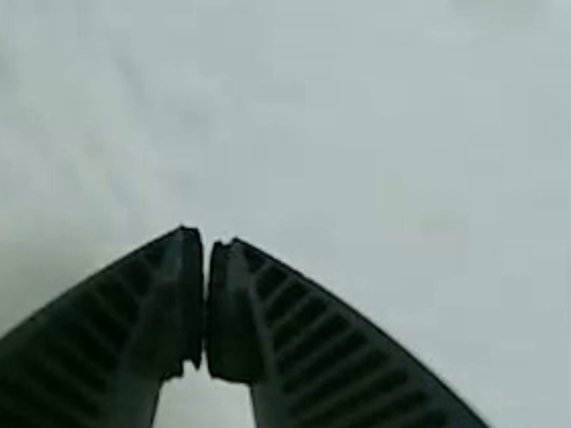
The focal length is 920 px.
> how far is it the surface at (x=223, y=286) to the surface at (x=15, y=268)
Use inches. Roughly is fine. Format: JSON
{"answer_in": 2}
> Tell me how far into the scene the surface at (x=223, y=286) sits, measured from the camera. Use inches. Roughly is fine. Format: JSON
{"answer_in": 5}
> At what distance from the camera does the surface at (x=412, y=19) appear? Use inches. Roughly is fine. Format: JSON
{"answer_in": 7}
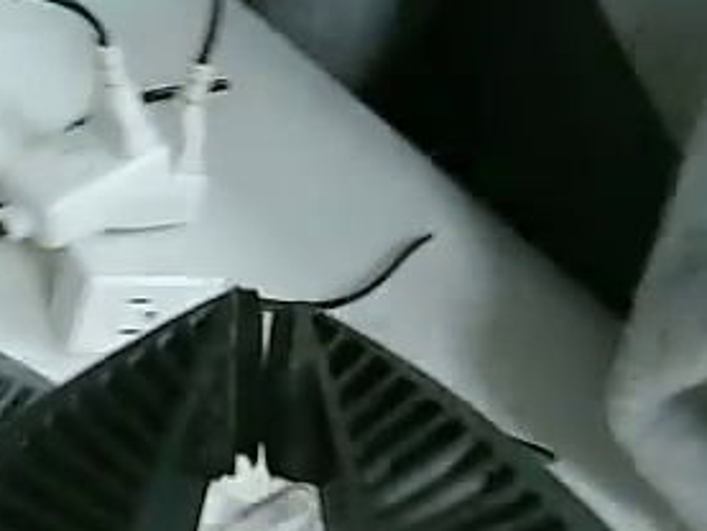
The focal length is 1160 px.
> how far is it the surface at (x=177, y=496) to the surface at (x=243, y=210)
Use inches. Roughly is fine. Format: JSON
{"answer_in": 15}
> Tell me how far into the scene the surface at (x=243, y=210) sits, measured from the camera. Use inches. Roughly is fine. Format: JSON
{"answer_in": 19}
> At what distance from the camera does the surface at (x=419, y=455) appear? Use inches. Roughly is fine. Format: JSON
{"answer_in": 4}
